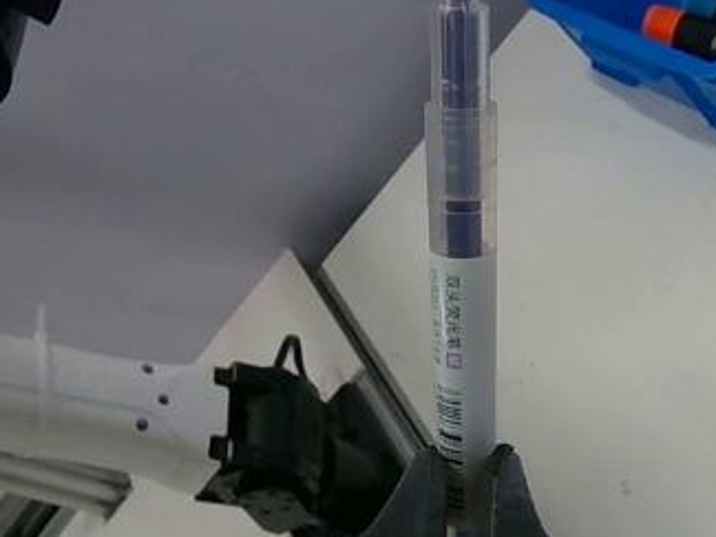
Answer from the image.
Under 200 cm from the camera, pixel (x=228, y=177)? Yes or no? Yes
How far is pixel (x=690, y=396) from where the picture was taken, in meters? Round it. 0.47 m
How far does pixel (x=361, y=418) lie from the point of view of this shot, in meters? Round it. 0.65 m
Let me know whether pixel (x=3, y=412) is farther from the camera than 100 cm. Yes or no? No
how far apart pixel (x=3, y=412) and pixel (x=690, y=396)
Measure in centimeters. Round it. 37 cm
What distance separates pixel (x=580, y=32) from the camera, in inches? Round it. 22 in
